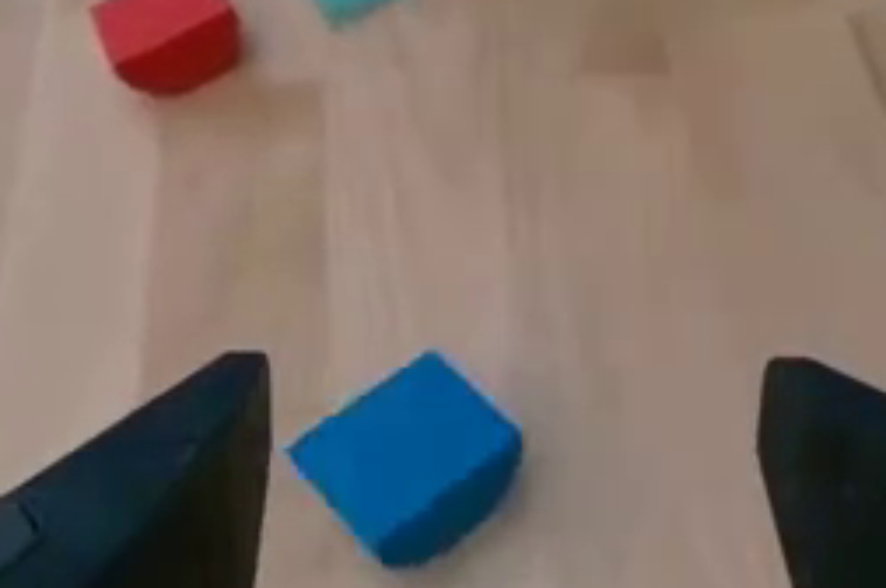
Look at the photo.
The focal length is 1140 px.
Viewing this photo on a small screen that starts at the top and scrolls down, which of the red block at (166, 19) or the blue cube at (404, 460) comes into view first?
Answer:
The red block.
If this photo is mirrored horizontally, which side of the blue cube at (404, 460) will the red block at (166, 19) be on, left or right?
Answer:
Right.
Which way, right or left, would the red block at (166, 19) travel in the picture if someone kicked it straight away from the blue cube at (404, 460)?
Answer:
Left.
